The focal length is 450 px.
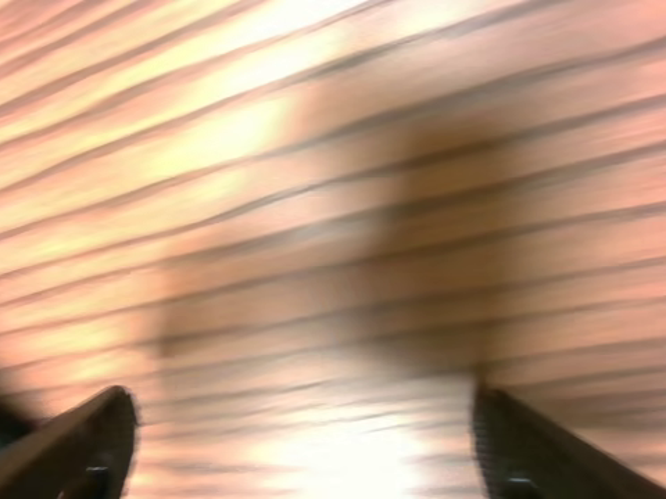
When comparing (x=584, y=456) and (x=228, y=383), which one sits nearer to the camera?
(x=584, y=456)

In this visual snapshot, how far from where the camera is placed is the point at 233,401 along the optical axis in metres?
0.107

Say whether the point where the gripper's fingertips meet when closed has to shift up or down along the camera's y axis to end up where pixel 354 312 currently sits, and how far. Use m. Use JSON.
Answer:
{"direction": "up", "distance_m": 0.021}

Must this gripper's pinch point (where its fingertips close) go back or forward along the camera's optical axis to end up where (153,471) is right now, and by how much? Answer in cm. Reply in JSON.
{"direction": "forward", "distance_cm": 2.1}

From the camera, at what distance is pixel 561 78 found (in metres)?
0.083

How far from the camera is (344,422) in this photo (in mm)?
105

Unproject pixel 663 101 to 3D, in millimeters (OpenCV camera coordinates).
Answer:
(58, -26, 82)

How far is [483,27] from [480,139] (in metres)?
0.020

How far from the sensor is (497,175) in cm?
8.8

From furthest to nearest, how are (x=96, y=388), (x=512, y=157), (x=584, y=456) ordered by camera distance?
(x=96, y=388)
(x=512, y=157)
(x=584, y=456)

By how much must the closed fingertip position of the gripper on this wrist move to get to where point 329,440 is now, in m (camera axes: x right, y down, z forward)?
(0.005, 0.011, 0.012)

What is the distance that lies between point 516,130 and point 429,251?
0.091 feet

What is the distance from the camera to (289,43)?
0.281 ft

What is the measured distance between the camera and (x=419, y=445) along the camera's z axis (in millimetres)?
104

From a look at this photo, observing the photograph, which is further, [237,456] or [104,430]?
[237,456]

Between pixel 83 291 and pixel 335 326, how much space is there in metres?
0.061

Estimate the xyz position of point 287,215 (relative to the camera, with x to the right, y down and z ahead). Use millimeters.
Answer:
(-10, -7, 94)

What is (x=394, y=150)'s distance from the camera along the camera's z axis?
89mm

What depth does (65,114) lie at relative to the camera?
0.094m

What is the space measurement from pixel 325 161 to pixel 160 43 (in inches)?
1.62

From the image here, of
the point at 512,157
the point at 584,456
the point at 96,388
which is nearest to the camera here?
the point at 584,456

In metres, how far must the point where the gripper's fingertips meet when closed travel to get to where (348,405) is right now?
0.014

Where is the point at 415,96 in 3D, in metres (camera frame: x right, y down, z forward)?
(0.015, -0.029, 0.086)

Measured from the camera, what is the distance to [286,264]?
0.318 ft

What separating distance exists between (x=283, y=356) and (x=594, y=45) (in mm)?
86

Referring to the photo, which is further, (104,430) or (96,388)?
(96,388)

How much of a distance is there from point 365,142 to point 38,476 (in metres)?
0.077
